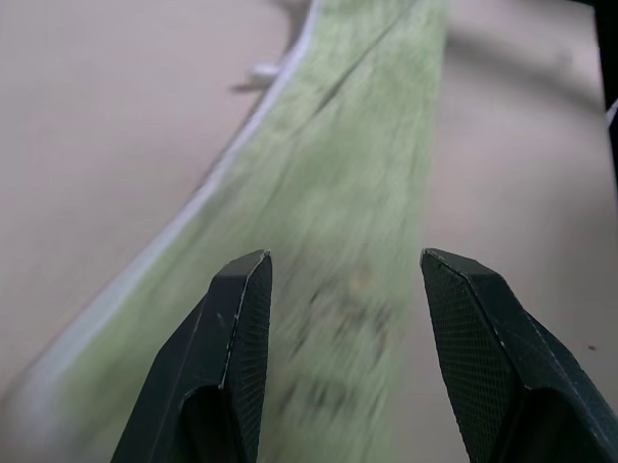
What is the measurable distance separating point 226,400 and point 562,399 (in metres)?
0.049

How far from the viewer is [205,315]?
71mm

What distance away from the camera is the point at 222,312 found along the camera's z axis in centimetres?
7.1

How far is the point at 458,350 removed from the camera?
7.9 centimetres

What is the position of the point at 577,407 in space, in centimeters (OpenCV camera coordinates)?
(3.8, 2.5, 5.6)

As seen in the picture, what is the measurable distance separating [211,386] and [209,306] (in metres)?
0.017

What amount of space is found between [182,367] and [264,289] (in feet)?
0.116

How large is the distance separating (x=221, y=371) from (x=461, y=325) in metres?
0.046

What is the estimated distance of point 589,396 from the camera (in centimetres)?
5.8

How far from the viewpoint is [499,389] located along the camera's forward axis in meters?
0.064

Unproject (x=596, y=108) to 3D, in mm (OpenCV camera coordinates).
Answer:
(226, -97, 312)

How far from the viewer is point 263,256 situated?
99 millimetres

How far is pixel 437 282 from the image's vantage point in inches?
3.69

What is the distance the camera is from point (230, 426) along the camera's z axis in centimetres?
6.3

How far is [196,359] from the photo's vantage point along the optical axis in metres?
0.063

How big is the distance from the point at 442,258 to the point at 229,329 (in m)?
0.051

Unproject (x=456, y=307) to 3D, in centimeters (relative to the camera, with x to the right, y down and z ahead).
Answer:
(2.9, 1.5, 8.0)

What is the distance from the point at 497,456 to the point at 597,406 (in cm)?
1.8
